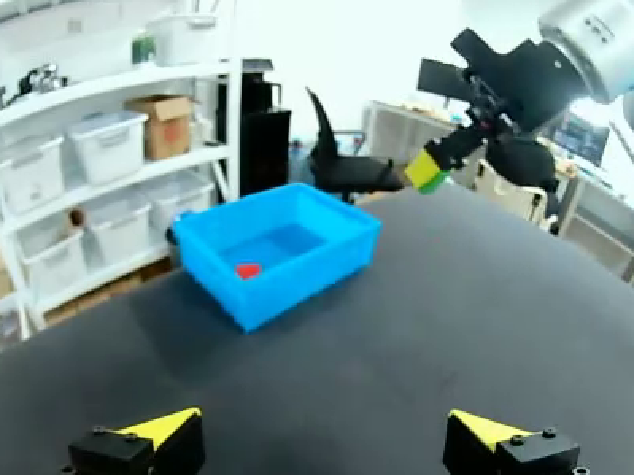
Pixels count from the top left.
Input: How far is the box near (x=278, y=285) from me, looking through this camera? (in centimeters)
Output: 36.1 cm
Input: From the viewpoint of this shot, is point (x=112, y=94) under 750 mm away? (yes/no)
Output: no
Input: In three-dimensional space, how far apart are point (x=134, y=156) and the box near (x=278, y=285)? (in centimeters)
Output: 112.4 cm
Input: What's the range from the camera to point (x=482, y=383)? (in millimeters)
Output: 315 mm
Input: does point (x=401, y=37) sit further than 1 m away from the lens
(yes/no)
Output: yes
